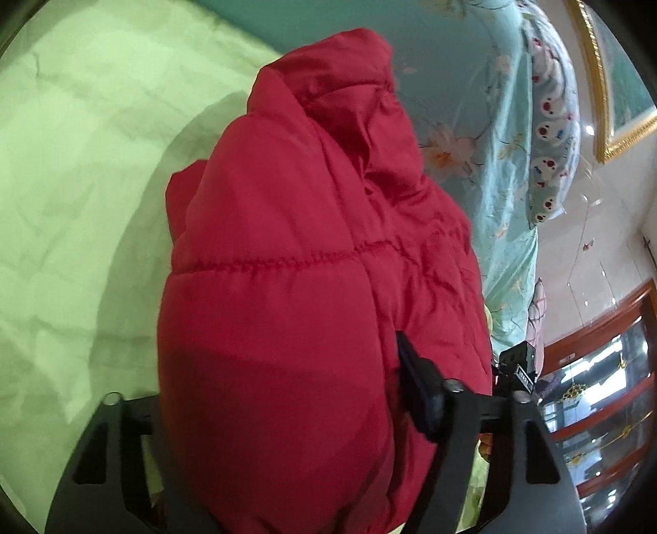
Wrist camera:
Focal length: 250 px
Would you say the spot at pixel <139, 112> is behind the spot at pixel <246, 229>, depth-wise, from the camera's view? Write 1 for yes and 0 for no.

1

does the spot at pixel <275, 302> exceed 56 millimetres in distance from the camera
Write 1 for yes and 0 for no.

1

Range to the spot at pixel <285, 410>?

61 millimetres

